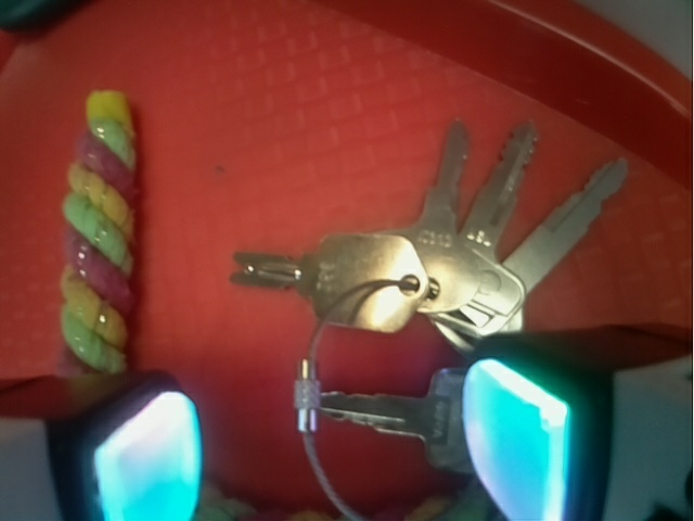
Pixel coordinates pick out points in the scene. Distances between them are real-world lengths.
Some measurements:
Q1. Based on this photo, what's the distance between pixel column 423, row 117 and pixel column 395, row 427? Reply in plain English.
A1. From pixel column 423, row 117 to pixel column 395, row 427 it is 79mm.

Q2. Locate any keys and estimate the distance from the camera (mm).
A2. column 435, row 272, 84mm

